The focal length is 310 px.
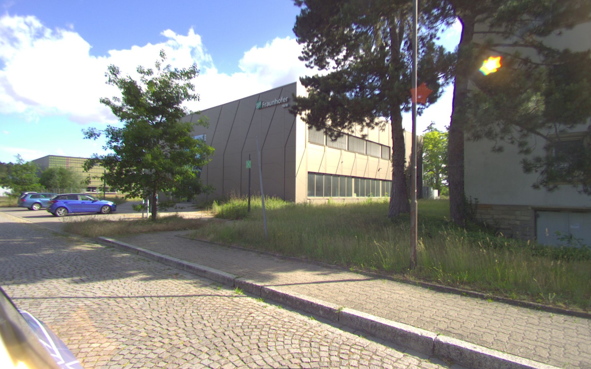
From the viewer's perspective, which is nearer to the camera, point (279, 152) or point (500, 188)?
point (500, 188)

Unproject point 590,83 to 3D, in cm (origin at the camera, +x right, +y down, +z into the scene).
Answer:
(662, -215, 678)

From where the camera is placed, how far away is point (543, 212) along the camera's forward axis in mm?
14454

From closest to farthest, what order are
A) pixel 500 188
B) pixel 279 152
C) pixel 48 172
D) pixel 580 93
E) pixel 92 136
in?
pixel 580 93
pixel 92 136
pixel 500 188
pixel 279 152
pixel 48 172

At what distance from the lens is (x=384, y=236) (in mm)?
8209

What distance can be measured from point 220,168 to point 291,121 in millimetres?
9907

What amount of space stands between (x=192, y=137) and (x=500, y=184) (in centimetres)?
1549

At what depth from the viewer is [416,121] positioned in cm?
535

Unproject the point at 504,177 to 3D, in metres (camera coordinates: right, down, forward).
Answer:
(10.53, -0.28, 15.18)

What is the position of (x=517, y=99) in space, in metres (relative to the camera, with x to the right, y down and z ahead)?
(5.28, -1.91, 7.15)

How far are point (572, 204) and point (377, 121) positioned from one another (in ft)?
35.3

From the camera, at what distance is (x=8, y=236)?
1066cm

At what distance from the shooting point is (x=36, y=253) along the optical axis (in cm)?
757

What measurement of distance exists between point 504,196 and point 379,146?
2128 cm

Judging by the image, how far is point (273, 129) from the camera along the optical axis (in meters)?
25.9

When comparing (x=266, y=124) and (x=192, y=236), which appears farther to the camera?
(x=266, y=124)

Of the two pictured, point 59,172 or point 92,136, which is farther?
point 59,172

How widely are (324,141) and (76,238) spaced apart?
2060cm

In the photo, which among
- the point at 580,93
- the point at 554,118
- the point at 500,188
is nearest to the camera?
the point at 580,93

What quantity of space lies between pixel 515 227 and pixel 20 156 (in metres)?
45.8

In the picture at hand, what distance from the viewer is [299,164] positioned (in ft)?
80.1

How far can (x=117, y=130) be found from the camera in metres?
13.0

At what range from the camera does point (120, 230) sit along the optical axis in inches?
416
